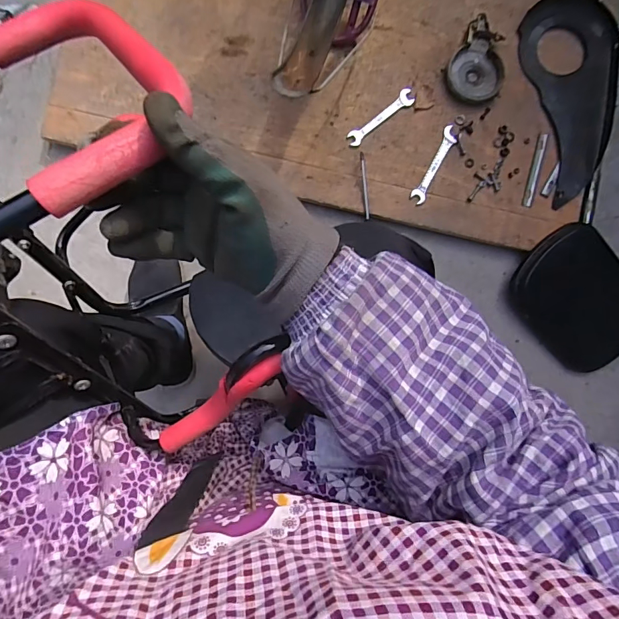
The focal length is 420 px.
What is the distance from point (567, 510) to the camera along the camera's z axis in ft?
0.733

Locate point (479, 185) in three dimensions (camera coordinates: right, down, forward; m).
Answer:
(0.324, -0.236, 0.794)

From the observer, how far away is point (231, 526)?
0.240 m

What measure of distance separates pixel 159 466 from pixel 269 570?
0.726ft

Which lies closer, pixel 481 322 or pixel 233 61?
pixel 481 322

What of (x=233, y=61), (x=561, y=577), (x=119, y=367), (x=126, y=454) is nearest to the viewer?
(x=561, y=577)

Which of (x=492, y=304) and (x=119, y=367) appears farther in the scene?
(x=492, y=304)

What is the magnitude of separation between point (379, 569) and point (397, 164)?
723 millimetres

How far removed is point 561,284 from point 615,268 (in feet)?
0.398

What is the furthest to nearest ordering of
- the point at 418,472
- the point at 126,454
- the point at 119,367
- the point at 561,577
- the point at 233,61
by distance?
the point at 233,61 → the point at 119,367 → the point at 126,454 → the point at 418,472 → the point at 561,577

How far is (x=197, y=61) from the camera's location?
759 mm

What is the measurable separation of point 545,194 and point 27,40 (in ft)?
2.700

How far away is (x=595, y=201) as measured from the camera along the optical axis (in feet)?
2.702

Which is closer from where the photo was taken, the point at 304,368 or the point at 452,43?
the point at 304,368

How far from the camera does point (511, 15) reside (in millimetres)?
794

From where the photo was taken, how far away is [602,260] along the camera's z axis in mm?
791

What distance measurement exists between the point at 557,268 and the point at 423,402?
0.668 meters

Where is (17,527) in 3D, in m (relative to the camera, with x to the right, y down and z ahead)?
(-0.219, 0.164, 0.319)

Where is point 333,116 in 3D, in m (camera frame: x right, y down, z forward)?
(0.045, -0.358, 0.779)

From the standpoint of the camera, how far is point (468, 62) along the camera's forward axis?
786 millimetres

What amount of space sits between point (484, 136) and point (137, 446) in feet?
2.571

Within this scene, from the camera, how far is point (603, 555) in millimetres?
204

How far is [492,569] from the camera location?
176 millimetres
